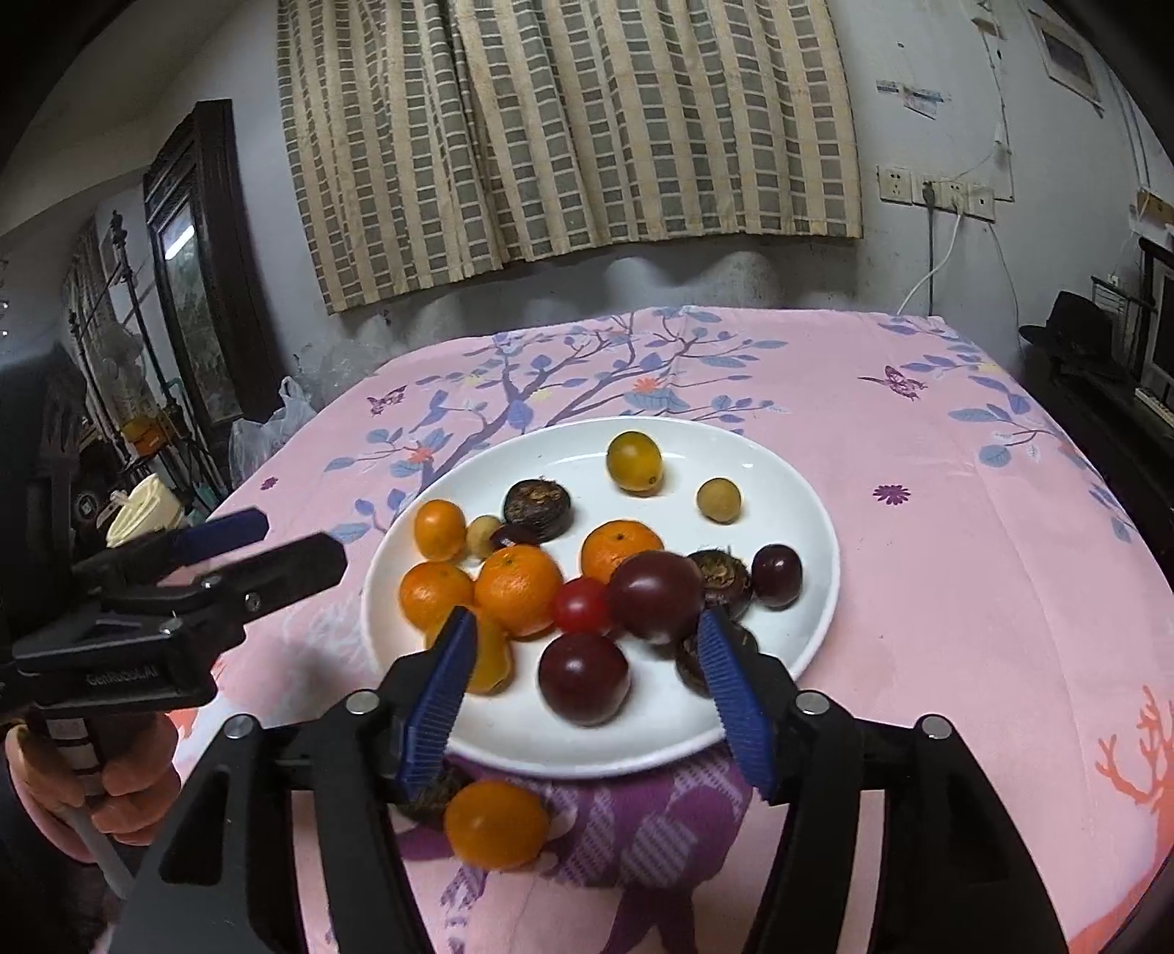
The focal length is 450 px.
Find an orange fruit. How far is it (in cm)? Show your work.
Position in the image: (519, 581)
Edge pixels: (488, 558), (552, 613)
Size in pixels = sqrt((552 - 488)^2 + (613 - 558)^2) = 84 px
Real size: about 4.2 cm
Distance = focal length * real size / size in pixels = 450 * 4.2 / 84 = 22.5 cm
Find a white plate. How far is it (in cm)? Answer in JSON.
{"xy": [662, 723], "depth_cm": 16.7}
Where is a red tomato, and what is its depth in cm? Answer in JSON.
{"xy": [580, 604], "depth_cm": 19.4}
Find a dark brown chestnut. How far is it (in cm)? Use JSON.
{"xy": [776, 571], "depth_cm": 19.3}
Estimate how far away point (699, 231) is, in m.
0.820
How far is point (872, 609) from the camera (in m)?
0.192
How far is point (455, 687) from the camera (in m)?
0.094
